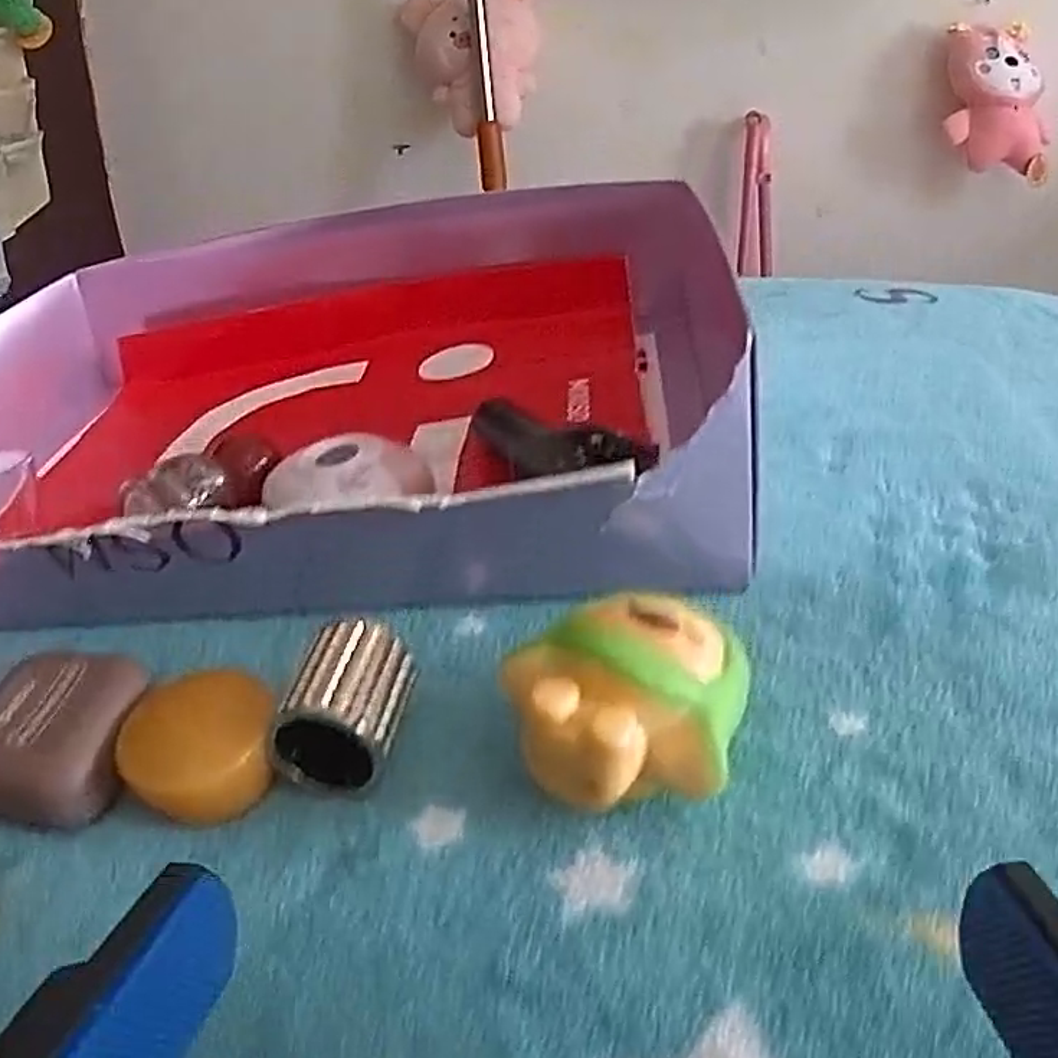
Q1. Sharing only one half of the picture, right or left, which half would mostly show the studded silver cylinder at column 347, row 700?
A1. left

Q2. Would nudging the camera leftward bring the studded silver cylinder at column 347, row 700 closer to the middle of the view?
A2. yes

